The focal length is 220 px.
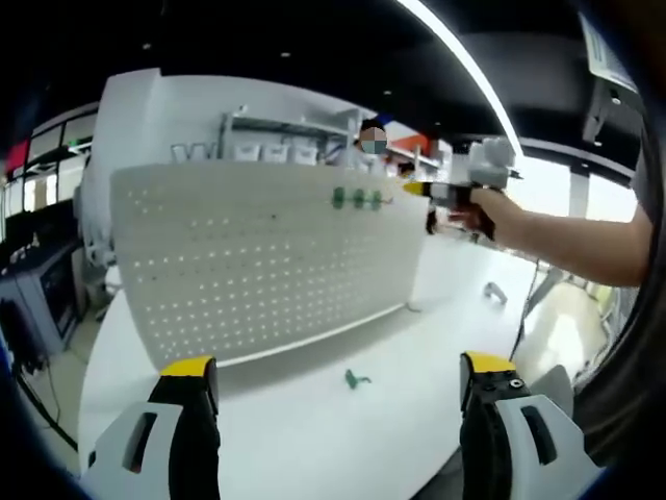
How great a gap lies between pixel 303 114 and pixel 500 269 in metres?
2.980

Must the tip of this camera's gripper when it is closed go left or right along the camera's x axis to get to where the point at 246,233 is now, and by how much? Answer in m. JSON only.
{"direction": "left", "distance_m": 0.140}

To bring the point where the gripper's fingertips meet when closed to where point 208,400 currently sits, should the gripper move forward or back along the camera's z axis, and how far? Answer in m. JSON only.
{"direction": "back", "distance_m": 0.059}

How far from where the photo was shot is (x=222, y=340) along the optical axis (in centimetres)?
34.8

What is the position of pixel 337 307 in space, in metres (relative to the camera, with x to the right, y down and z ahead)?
(0.003, 0.121, 0.495)

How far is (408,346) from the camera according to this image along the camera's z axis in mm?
475

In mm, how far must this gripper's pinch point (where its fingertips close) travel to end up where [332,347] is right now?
374

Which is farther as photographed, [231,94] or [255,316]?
[231,94]

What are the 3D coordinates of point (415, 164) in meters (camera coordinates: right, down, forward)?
(1.381, -1.574, 3.448)

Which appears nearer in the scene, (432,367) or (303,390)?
(303,390)

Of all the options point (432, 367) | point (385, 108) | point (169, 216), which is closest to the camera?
point (169, 216)

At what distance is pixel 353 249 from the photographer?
0.471 m

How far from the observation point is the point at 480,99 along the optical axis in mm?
2333

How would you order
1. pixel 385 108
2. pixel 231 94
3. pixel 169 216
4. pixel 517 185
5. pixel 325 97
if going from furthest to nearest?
1. pixel 517 185
2. pixel 385 108
3. pixel 325 97
4. pixel 231 94
5. pixel 169 216

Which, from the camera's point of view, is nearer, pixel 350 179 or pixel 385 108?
pixel 350 179

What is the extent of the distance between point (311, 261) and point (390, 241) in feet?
0.732

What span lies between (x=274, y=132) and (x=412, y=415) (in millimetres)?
2998

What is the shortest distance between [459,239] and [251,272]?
2023 millimetres

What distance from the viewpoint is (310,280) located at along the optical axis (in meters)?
0.430

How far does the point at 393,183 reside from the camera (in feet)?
1.597

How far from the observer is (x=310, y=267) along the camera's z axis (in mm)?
419

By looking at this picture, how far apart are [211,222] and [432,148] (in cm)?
519.4

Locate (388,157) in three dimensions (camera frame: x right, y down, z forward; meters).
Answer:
(0.914, -1.688, 3.529)

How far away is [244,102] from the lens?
2.136 metres

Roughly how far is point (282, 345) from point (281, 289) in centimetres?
13.7

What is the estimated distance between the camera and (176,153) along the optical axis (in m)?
1.868

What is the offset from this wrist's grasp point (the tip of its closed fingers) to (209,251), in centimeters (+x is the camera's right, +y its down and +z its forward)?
(-19.1, -5.5, 17.6)
